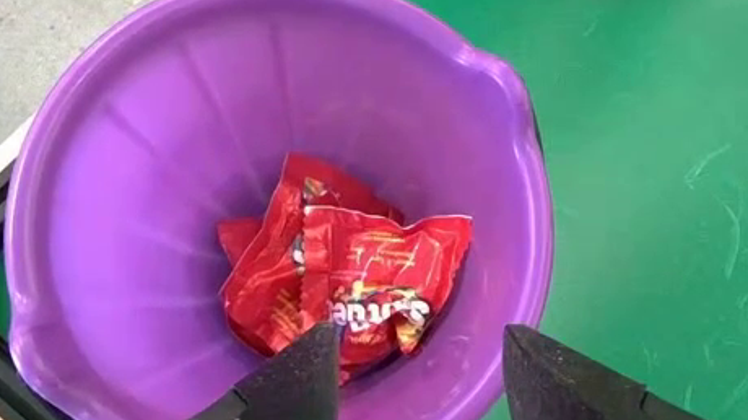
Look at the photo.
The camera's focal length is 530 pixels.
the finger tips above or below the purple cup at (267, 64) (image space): below
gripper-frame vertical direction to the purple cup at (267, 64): up
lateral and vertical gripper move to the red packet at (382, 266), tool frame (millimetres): left 7; down 25
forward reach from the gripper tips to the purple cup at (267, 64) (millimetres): 119
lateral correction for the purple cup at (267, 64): left
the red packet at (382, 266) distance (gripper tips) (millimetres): 113
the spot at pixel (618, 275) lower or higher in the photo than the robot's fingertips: higher
